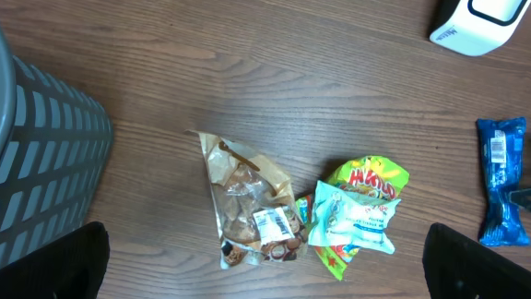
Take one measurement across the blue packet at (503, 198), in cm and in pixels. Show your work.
True span ~ 18.5 cm
Edge pixels: (501, 120), (505, 244)
Apparent span = sqrt((505 - 501)**2 + (244 - 120)**2) = 124 px
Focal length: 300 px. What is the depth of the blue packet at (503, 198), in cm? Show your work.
Distance = focal length * true span / apparent span = 300 * 18.5 / 124 = 44.8 cm
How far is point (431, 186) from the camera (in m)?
0.455
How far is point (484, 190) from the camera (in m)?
0.463
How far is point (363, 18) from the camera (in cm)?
45.1
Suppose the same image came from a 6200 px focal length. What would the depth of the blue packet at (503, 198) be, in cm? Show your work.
Distance = focal length * true span / apparent span = 6200 * 18.5 / 124 = 925.0 cm
